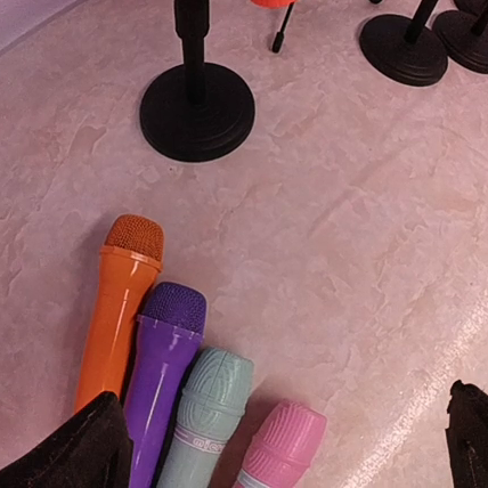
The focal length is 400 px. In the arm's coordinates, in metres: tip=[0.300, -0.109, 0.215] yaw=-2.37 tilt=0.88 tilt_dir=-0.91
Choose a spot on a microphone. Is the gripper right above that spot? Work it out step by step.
Microphone: pixel (217, 390)
Where the gripper would land: (253, 394)
Offset right in the picture: about -0.026 m
Offset up in the picture: about 0.004 m
Picture right, in the arm's axes = (cos(yaw), sin(yaw)) = (cos(-2.37), sin(-2.37)) = (-0.717, -0.697)
Picture up, in the arm's axes = (-sin(yaw), cos(yaw)) = (0.697, -0.717)
Move = offset right * picture right + offset up * picture up = -0.026 * (-0.717, -0.697) + 0.004 * (0.697, -0.717) = (0.021, 0.015) m
Goal = tip + move = (0.300, -0.109) + (0.021, 0.015) = (0.321, -0.094) m
Length of the move = sqrt(0.021^2 + 0.015^2) = 0.026 m
Lined up (within 0.02 m)? 0.026 >= 0.02, so no
